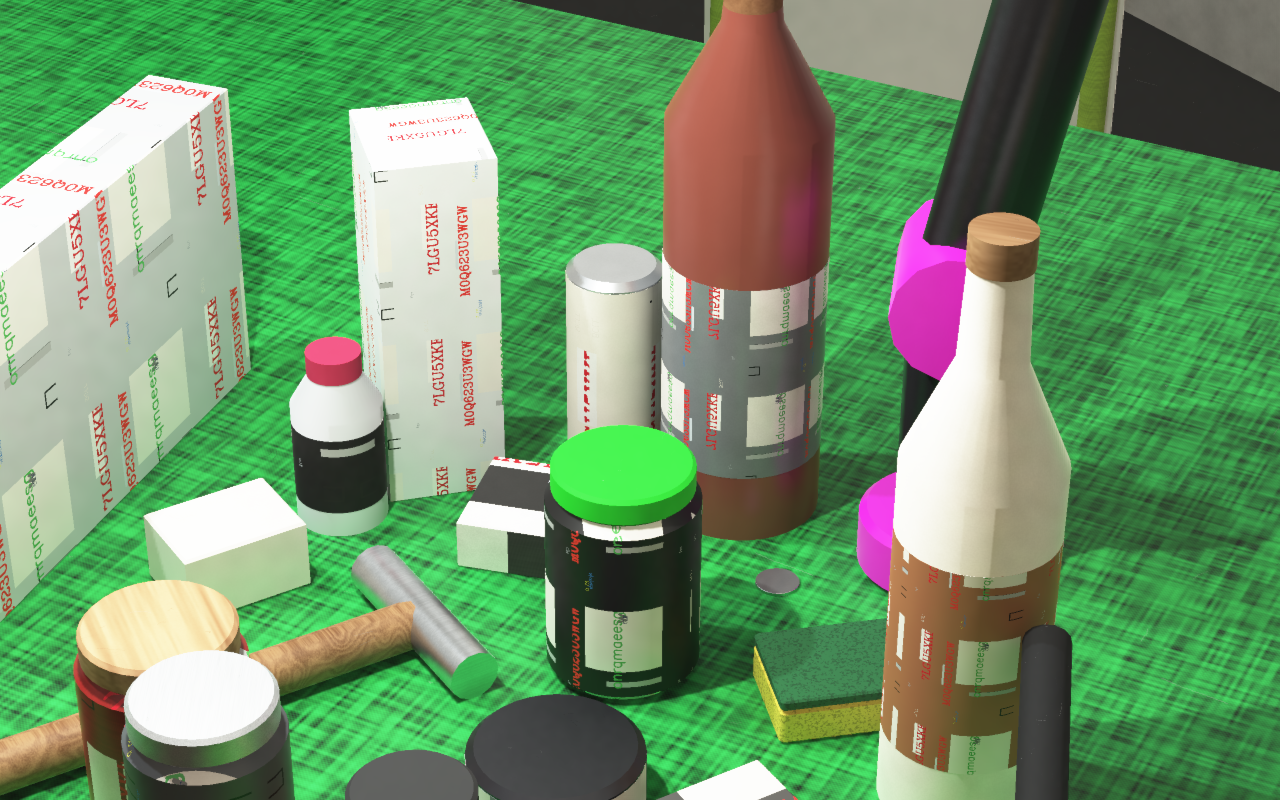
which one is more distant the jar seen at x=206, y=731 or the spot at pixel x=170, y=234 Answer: The spot at pixel x=170, y=234.
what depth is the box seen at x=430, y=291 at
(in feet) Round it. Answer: Roughly 5 feet.
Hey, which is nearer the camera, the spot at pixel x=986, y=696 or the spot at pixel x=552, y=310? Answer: The spot at pixel x=986, y=696.
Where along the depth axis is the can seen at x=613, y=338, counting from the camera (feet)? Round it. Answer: Roughly 5 feet.
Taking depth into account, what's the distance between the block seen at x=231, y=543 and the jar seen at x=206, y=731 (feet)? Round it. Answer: Roughly 1 foot.
